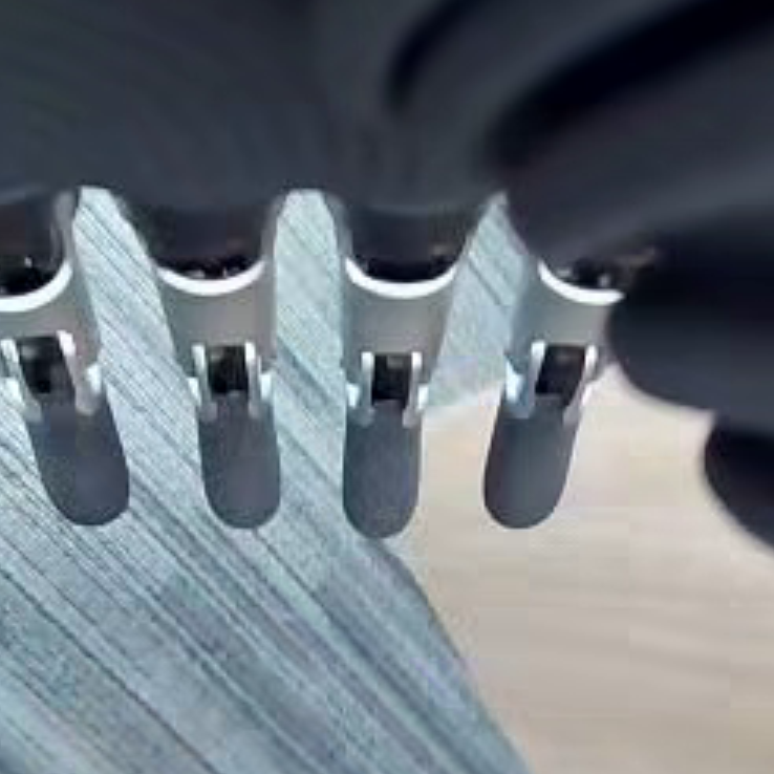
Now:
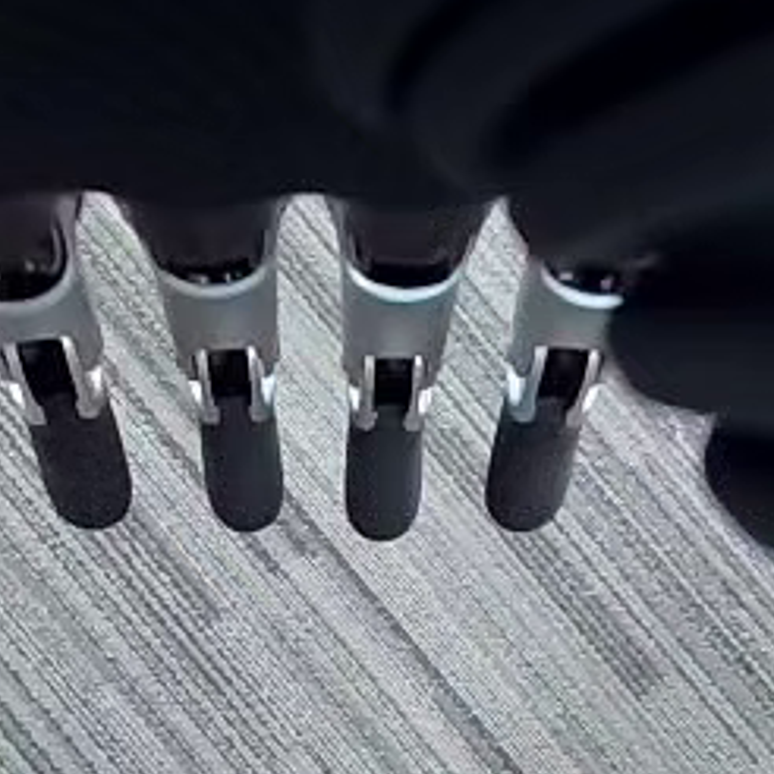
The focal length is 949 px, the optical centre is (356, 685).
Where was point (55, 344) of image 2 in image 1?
on the gripper
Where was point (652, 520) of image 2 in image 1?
hidden
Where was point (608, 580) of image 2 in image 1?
hidden
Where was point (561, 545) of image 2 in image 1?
hidden
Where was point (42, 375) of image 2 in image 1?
on the gripper
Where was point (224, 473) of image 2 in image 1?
on the gripper
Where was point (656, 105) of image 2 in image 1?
on the gripper
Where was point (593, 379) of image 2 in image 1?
on the gripper
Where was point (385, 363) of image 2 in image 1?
on the gripper
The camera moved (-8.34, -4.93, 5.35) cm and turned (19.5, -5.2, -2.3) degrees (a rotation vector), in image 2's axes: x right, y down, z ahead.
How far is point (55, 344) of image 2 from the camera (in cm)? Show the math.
In image 1: it moves with the camera, so can't triangulate
Depth by eye ≈ 12.1 cm
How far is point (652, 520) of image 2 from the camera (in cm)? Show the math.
In image 1: hidden, so can't triangulate
Depth by eye ≈ 65.7 cm
